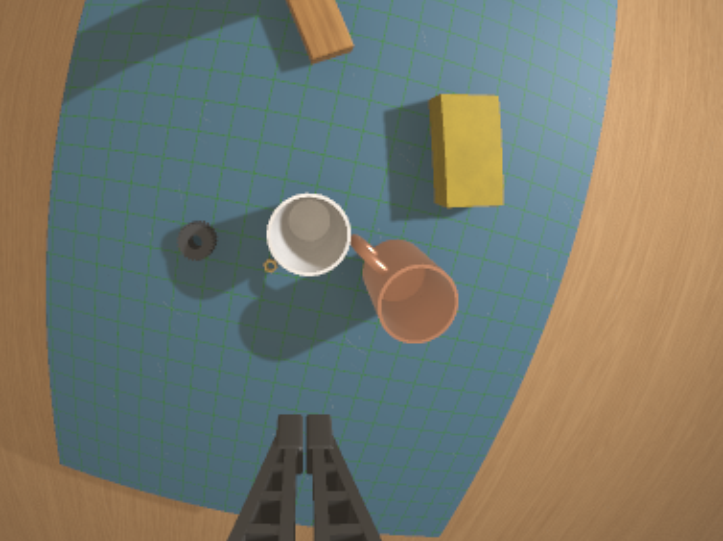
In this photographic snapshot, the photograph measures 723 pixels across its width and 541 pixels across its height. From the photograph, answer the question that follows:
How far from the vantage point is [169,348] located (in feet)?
1.449

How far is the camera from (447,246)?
1.469 feet

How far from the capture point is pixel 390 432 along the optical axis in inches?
19.81

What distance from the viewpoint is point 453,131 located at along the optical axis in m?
0.374

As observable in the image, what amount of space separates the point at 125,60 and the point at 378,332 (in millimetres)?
408

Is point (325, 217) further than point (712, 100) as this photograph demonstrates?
No

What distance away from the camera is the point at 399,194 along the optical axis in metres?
0.427

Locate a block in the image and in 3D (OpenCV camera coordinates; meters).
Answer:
(466, 150), at (0.101, -0.113, 0.380)

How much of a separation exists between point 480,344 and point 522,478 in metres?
1.329

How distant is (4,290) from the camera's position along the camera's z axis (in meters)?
1.038

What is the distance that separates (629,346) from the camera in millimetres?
1358

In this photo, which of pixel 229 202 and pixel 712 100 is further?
pixel 712 100

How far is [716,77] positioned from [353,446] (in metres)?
1.840

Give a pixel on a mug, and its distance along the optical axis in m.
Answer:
(409, 294), 0.452 m

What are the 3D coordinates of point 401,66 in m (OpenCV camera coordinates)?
(0.045, -0.207, 0.393)

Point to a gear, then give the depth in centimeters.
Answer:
[192,246], 40.3 centimeters

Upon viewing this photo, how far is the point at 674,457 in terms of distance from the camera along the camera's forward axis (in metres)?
1.607

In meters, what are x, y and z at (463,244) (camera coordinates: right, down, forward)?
(0.111, -0.028, 0.449)

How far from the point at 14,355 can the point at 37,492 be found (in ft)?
2.378

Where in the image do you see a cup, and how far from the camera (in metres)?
(309, 235), 0.423 metres
